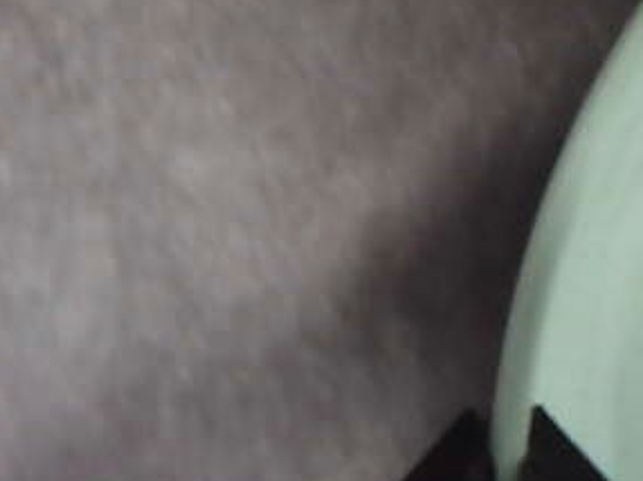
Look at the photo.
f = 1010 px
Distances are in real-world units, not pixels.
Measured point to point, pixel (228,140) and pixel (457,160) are 1.3 inches apart.
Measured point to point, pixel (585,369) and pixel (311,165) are 1.9 inches apart.
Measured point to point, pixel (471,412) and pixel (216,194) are 2.1 inches apart.
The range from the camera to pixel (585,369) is 5.3 inches.
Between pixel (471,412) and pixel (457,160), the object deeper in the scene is pixel (457,160).
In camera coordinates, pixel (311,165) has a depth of 5.7 inches.
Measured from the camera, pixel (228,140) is 5.7 inches away.
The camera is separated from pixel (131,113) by 5.6 inches.
